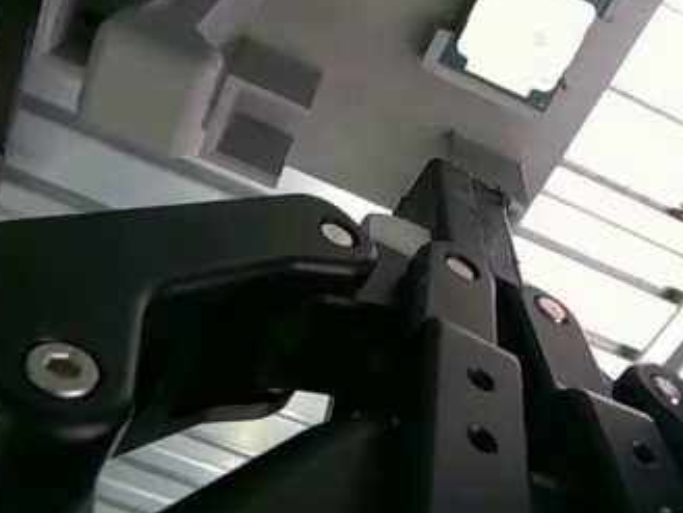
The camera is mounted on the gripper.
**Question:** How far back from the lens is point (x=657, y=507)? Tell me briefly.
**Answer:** In camera coordinates, point (x=657, y=507) has a depth of 82 millimeters.

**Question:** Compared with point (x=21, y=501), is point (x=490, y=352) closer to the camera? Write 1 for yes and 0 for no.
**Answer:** 0

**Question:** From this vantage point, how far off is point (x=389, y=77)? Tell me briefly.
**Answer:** The camera is separated from point (x=389, y=77) by 339 millimeters.

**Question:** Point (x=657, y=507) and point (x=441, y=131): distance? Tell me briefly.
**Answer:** The real-world distance between point (x=657, y=507) and point (x=441, y=131) is approximately 279 millimeters.

